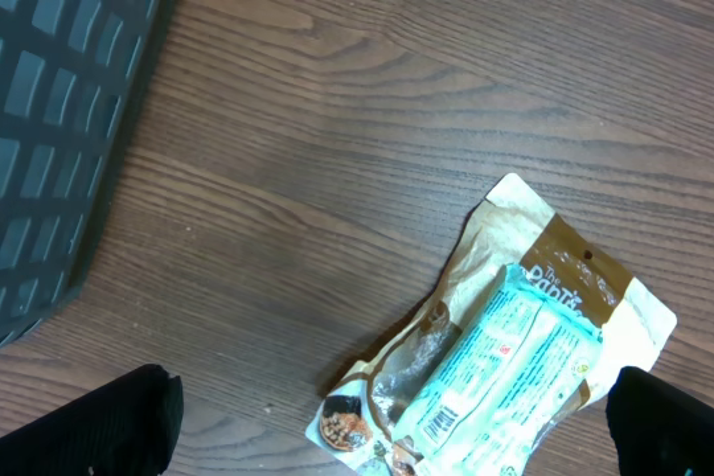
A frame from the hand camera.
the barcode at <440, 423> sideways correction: 37 millimeters to the right
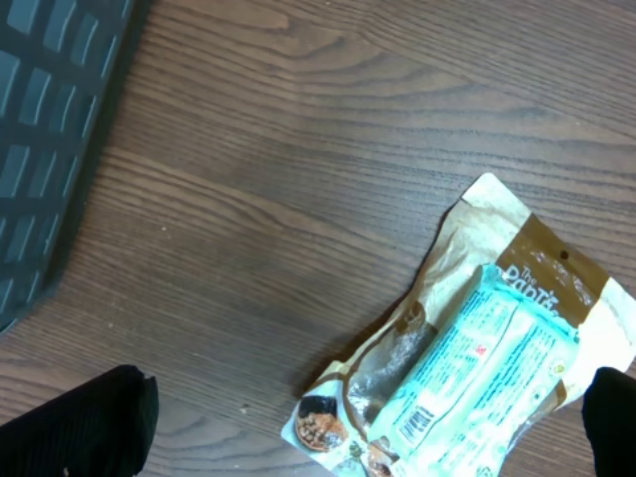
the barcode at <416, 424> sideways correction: 37 millimeters to the right
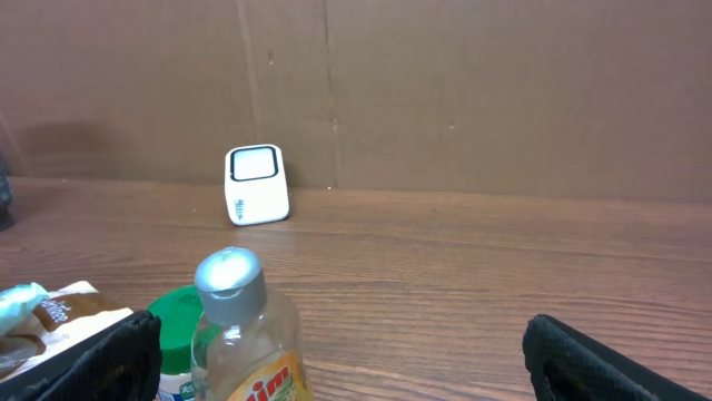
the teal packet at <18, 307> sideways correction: 291 millimeters to the left
